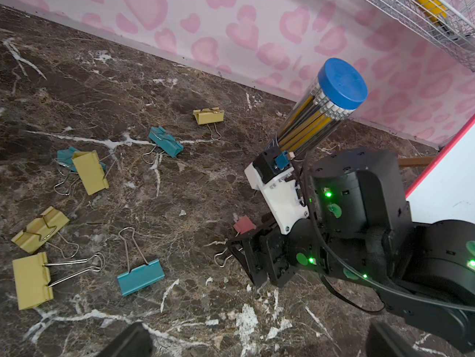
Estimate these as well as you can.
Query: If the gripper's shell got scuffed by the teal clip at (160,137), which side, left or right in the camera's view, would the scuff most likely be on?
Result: left
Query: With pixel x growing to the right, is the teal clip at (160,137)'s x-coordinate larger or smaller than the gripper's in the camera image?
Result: smaller
